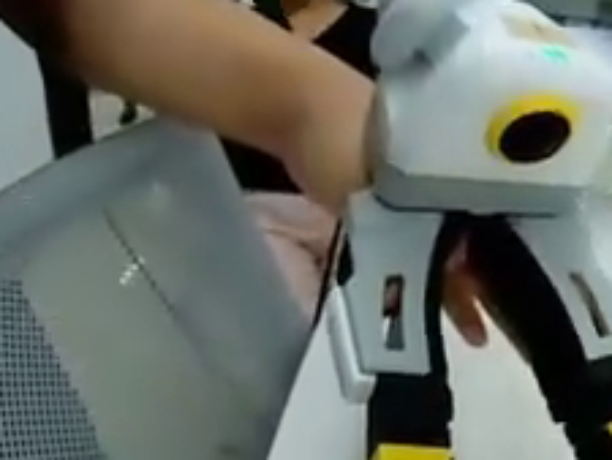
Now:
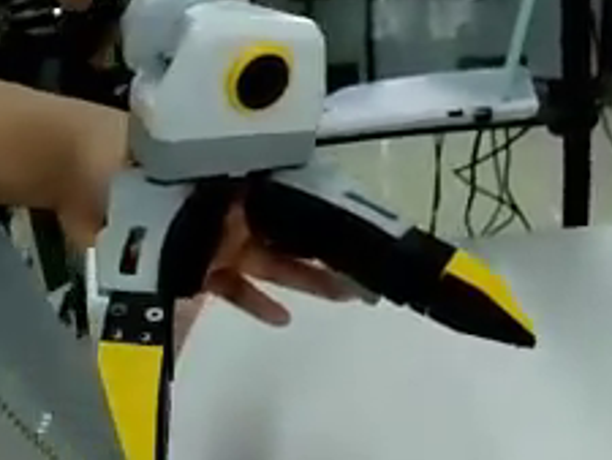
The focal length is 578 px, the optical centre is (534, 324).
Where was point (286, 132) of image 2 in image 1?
moved
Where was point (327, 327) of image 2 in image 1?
hidden
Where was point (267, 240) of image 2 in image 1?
moved
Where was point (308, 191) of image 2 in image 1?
moved
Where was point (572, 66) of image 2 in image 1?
out of view
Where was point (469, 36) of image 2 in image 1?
out of view
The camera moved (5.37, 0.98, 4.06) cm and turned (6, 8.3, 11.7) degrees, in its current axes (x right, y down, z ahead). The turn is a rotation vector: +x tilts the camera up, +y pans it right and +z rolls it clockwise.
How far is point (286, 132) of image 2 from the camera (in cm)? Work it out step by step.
Same point in image 1: it moved, so can't triangulate
Depth by eye ≈ 20.4 cm
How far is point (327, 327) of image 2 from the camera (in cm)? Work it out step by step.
Same point in image 1: hidden, so can't triangulate
Depth by eye ≈ 43.4 cm
